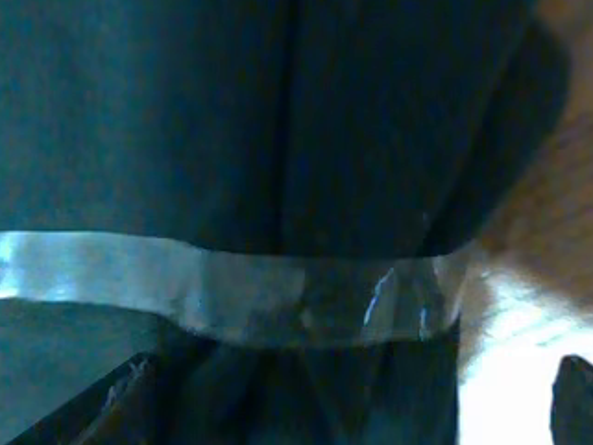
[INFO] hand-frame displacement to the dark teal garment at 283,65 (meters; use signs: + is right and up and forward): (-0.012, +0.048, +0.027)
